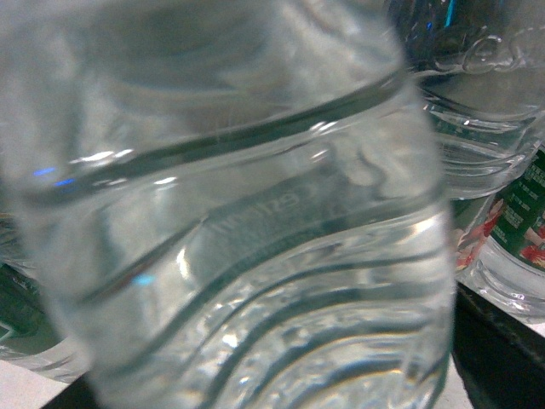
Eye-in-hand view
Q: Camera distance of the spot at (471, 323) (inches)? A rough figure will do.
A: 3 in
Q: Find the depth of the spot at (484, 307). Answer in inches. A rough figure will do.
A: 3 in
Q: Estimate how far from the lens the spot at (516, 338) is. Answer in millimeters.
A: 69 mm
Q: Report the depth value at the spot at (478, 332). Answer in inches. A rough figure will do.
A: 3 in
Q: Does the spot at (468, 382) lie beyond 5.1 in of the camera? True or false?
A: false
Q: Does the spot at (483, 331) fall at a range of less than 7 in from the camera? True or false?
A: true
